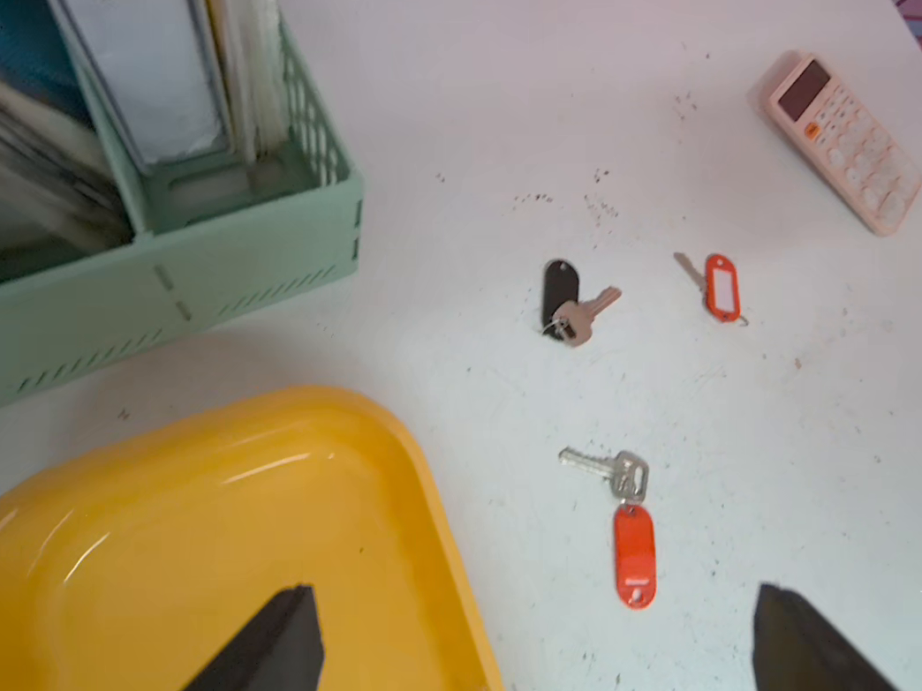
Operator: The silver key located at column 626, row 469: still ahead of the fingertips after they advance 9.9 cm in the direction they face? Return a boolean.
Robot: True
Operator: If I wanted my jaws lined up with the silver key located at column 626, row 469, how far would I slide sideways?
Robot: Right 5.4 cm
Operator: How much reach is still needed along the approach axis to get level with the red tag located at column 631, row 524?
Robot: 17.2 cm
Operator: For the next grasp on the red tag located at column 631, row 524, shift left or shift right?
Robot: Right
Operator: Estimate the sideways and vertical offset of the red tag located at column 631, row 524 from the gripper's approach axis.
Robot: Right 5.5 cm, down 16.6 cm
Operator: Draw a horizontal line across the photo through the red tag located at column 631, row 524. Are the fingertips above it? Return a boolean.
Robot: False
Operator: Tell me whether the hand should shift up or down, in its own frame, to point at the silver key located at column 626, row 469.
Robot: Down
